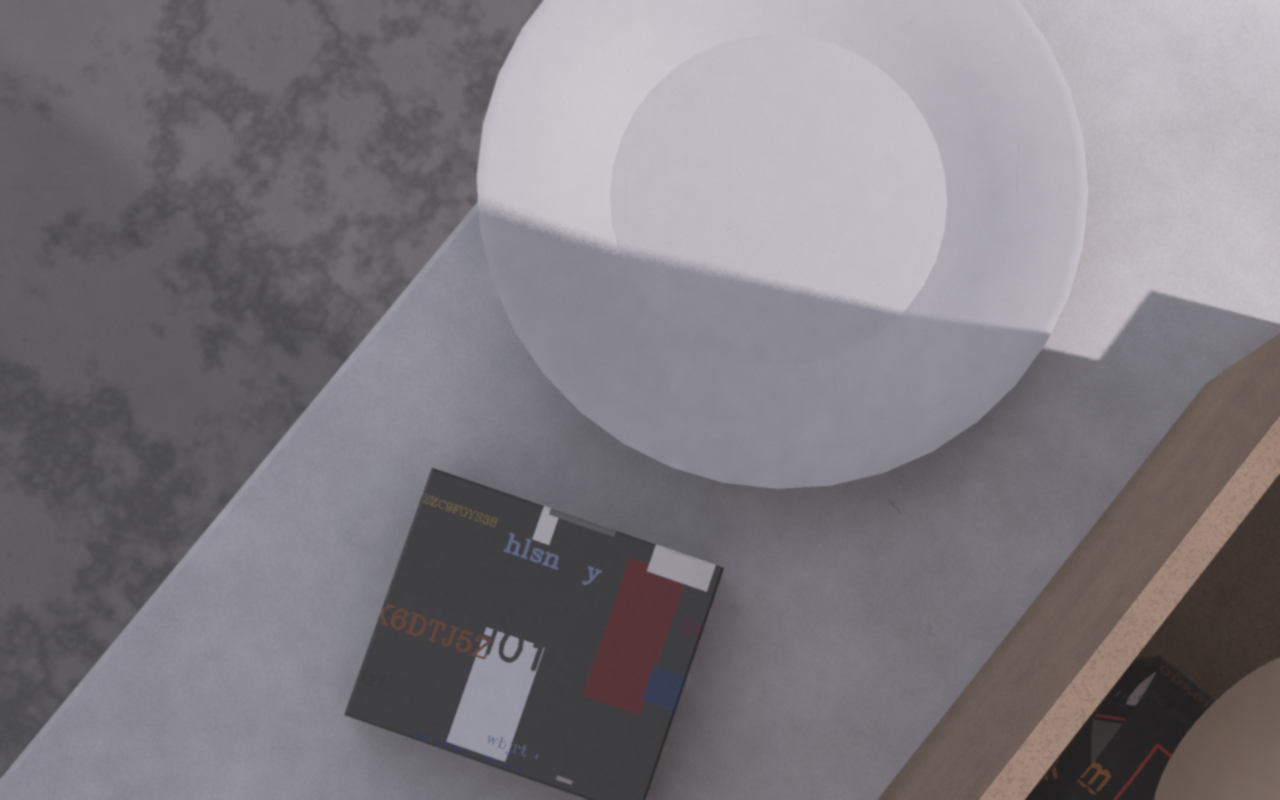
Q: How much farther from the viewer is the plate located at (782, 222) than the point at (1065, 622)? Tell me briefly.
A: Roughly 5.2 in farther from the camera.
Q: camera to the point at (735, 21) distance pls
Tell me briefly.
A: Depth: 33.0 in.
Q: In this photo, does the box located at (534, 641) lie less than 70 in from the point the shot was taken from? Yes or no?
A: Yes
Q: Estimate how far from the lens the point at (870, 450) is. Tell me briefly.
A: Somewhere near 31.8 in.
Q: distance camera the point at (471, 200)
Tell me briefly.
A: Close to 62.8 in.
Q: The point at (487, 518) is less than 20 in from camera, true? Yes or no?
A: No
